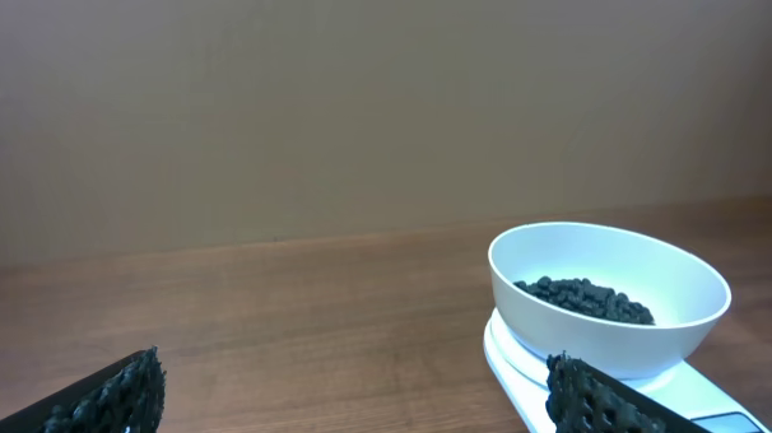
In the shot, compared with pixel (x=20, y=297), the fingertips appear lower.
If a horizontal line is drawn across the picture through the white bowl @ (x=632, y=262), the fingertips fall below it.
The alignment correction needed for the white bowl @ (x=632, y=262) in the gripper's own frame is 24.7 cm to the right and 12.2 cm down.
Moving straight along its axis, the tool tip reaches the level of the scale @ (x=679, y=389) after 15.6 cm.
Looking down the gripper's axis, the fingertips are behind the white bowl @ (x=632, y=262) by 25.8 cm.
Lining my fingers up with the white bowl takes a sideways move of 24.7 cm to the right.
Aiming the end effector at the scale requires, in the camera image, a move down.
